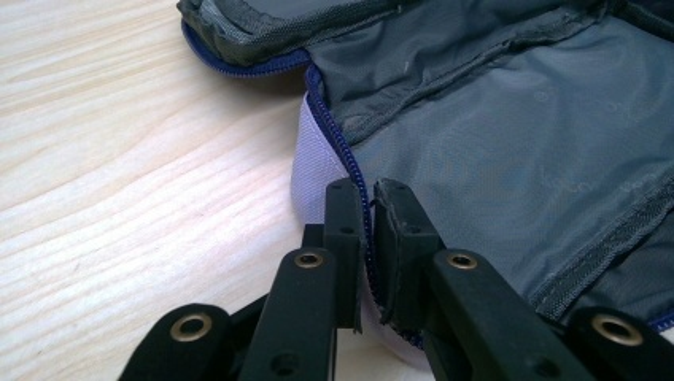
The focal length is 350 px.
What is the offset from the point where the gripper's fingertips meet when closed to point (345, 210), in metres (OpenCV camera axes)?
(-0.007, -0.003, -0.028)

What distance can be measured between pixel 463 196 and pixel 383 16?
7.4cm

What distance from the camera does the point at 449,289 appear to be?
0.064m

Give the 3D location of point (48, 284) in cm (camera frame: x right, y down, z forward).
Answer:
(-10.0, 3.3, 11.8)

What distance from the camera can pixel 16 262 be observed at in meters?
0.121

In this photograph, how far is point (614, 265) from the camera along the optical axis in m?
0.107

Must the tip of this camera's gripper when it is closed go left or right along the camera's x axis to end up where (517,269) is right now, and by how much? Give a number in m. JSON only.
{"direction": "right", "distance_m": 0.044}

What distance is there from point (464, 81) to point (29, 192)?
7.55 inches

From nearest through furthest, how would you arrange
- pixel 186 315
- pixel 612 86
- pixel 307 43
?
pixel 186 315, pixel 307 43, pixel 612 86

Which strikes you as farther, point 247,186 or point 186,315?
point 247,186

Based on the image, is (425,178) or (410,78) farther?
(410,78)

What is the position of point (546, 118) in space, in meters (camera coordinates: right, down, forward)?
(0.093, -0.032, 0.152)

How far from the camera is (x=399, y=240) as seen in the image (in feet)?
0.252

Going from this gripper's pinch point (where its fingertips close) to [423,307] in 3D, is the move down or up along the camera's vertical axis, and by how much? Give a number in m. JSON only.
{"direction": "down", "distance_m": 0.019}

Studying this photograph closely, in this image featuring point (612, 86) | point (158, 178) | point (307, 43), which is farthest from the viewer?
point (612, 86)

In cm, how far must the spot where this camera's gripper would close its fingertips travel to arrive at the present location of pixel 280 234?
3.7

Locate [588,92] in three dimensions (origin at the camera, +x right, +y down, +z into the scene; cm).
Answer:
(12.0, -4.7, 16.3)

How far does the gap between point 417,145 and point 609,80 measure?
11.3 centimetres

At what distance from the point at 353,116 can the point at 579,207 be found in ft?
0.288

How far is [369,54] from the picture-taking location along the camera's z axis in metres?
0.137

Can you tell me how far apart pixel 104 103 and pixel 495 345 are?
0.590 feet

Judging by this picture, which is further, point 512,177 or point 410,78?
point 410,78

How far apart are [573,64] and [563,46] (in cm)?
1.3

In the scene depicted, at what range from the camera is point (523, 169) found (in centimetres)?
13.2

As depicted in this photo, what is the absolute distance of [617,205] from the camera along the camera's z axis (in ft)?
0.385

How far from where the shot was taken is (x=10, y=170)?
0.139 m

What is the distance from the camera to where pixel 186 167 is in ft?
0.469
